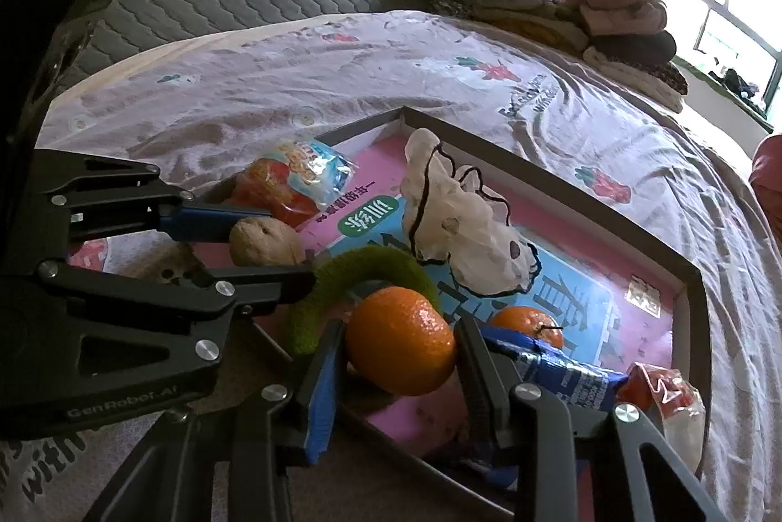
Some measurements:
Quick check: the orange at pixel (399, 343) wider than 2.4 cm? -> yep
